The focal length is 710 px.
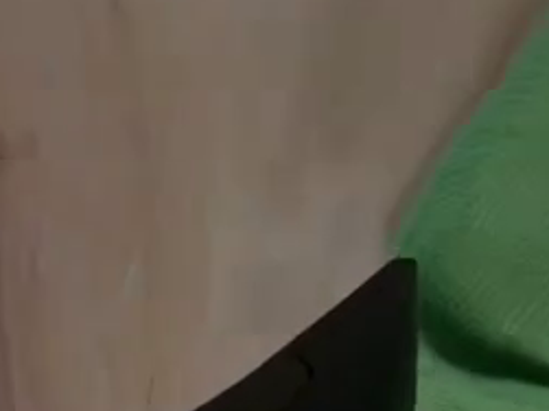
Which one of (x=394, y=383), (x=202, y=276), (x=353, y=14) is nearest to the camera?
(x=394, y=383)

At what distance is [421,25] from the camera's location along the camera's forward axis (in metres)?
0.123

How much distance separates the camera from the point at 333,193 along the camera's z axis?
0.451 feet

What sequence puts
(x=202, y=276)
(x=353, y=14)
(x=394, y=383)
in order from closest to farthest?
(x=394, y=383)
(x=353, y=14)
(x=202, y=276)

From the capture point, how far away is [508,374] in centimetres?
14.0

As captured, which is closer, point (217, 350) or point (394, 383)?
point (394, 383)

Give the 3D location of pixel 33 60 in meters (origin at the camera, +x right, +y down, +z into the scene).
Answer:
(-0.040, -0.025, 0.133)

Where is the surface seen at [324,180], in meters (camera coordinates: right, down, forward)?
(0.010, -0.005, 0.137)

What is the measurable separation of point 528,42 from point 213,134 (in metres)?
0.060

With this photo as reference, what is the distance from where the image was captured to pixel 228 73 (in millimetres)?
131

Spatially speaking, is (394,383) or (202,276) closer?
(394,383)

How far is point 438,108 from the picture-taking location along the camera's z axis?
129 millimetres

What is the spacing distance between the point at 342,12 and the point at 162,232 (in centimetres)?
5.4

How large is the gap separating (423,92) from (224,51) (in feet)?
0.119

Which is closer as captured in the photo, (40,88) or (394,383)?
(394,383)

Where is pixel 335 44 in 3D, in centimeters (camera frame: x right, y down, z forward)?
(1.1, -2.9, 12.7)

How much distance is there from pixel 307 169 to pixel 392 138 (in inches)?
0.68

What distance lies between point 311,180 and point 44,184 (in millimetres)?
48

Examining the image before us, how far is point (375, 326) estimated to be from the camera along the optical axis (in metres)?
0.079

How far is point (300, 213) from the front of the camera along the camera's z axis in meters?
0.140

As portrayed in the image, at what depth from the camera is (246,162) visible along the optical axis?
0.137 m

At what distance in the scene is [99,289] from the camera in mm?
150

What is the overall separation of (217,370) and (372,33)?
7.7cm
